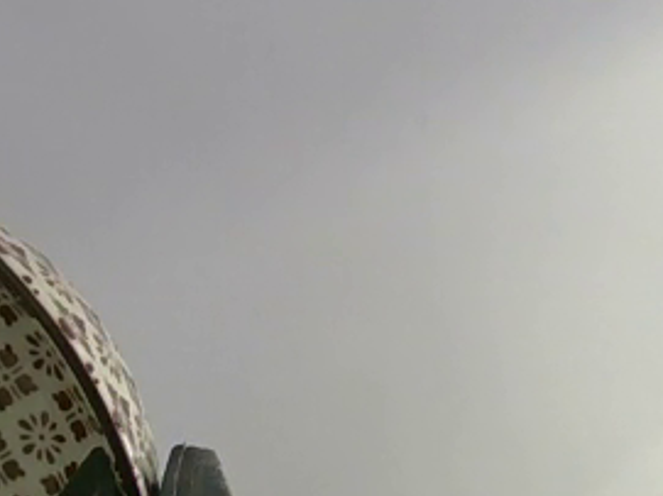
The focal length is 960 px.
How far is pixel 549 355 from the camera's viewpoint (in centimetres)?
62.7

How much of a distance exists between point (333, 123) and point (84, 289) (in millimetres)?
151

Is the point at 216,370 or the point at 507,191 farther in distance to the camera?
the point at 507,191

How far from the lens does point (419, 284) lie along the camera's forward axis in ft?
1.837

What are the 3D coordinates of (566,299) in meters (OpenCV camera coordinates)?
(0.142, 0.033, 0.615)

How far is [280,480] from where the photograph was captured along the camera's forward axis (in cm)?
56.7

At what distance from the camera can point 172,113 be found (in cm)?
45.7

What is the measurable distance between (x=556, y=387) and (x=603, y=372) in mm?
36

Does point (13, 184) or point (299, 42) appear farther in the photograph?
point (299, 42)

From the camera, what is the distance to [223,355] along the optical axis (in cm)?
51.8

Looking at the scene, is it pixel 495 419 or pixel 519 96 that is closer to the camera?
pixel 519 96

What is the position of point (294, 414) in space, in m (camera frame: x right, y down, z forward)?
(-0.022, 0.097, 0.554)

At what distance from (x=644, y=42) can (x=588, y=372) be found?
210 mm

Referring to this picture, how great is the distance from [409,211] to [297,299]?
0.256ft

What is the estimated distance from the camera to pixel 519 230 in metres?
0.578

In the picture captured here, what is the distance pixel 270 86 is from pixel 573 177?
0.202 meters

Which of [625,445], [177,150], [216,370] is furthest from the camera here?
[625,445]

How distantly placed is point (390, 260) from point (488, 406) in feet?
0.451

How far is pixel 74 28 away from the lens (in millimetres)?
422

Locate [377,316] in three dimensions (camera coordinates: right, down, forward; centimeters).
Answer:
(2.5, 4.0, 55.6)

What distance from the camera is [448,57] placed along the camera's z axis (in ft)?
1.693

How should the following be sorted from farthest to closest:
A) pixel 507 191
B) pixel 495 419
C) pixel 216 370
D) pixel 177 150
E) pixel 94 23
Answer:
pixel 495 419
pixel 507 191
pixel 216 370
pixel 177 150
pixel 94 23

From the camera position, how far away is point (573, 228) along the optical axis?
0.596 meters
